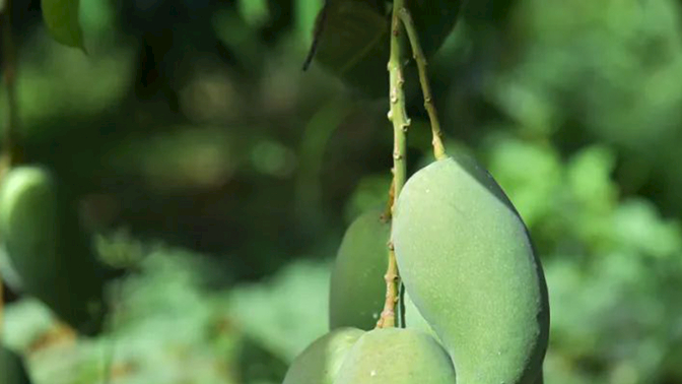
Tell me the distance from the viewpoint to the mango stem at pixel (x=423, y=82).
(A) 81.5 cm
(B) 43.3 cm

A

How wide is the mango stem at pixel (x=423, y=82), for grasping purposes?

0.4 cm

